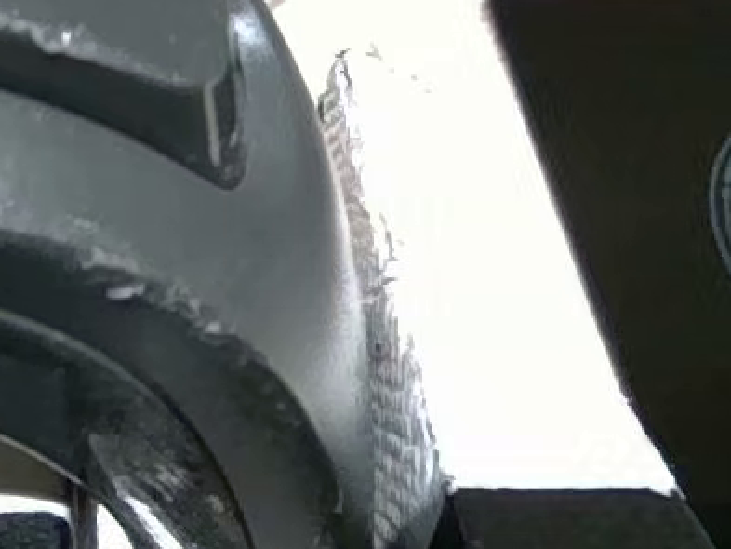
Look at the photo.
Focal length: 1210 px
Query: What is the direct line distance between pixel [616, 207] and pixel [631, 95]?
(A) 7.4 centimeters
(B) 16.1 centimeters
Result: (A)
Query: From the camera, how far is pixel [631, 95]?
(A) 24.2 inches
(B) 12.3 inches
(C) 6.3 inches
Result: (A)
